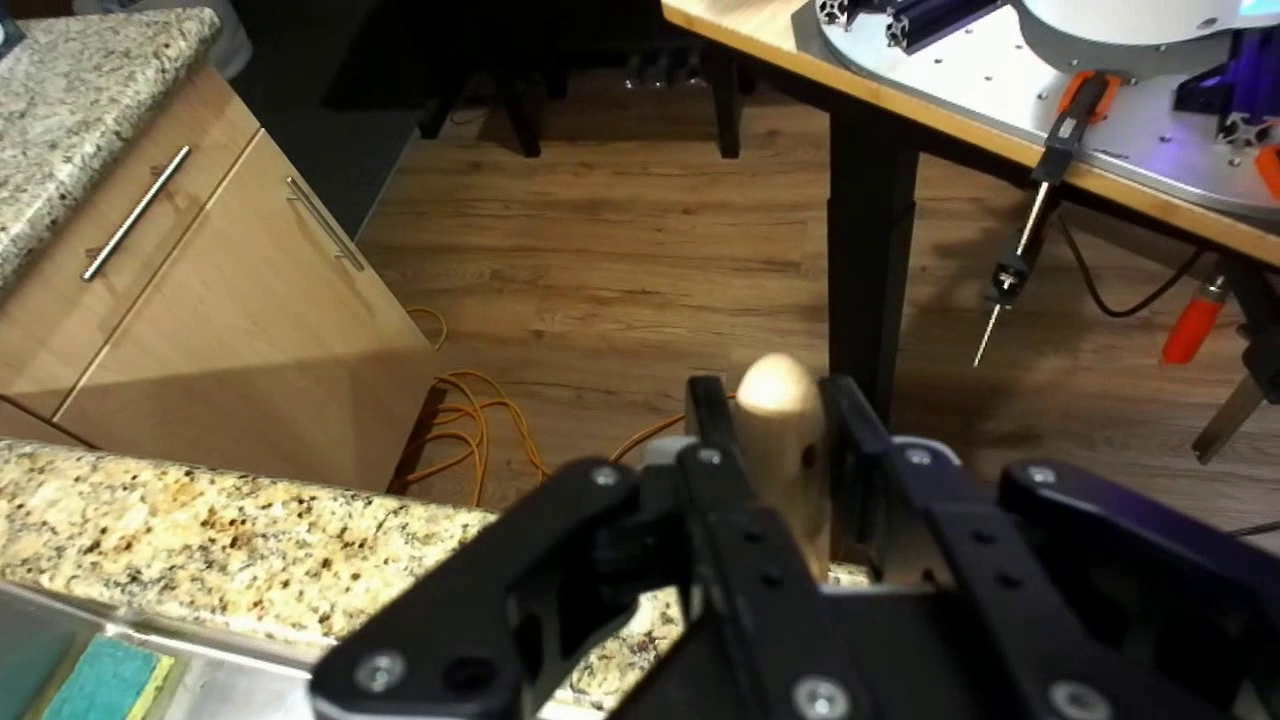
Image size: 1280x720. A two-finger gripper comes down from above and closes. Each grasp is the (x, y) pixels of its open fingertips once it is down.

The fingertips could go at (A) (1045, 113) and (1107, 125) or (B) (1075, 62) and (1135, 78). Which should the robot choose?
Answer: A

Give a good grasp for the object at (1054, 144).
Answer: [[1036, 115], [1105, 131]]

